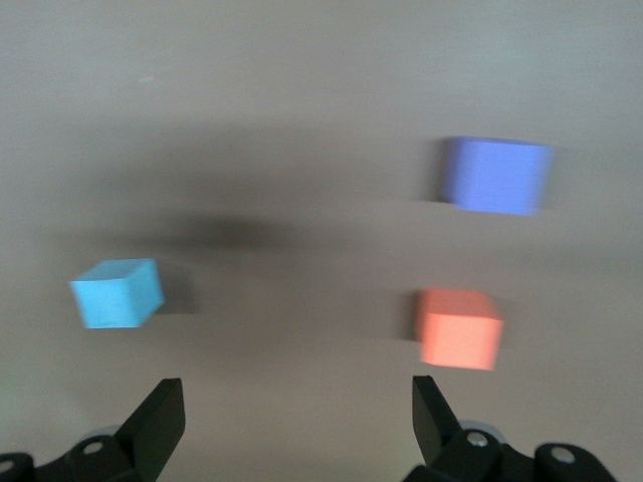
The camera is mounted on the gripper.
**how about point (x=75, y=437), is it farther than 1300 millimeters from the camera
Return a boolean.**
false

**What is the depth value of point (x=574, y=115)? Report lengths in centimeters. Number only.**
36.2

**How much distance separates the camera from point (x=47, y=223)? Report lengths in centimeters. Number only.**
46.3

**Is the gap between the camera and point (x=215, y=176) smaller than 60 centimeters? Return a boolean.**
true

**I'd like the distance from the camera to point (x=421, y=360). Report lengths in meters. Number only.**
0.477

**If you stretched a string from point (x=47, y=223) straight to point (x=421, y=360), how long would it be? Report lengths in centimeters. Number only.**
48.3

